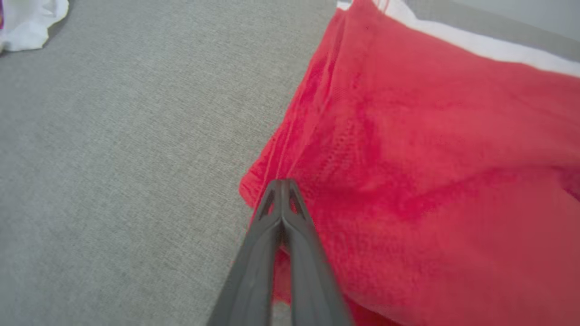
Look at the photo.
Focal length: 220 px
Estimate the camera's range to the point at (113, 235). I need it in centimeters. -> Somewhere near 13.3 cm.
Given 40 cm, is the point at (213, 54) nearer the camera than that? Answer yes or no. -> Yes.
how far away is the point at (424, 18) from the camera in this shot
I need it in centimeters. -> Maybe 16.9 cm.
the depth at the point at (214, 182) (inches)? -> The camera is 5.2 in from the point at (214, 182).
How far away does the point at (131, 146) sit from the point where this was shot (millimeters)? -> The point at (131, 146) sits about 149 mm away.
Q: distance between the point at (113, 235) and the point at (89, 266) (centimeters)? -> Roughly 2.5 cm.
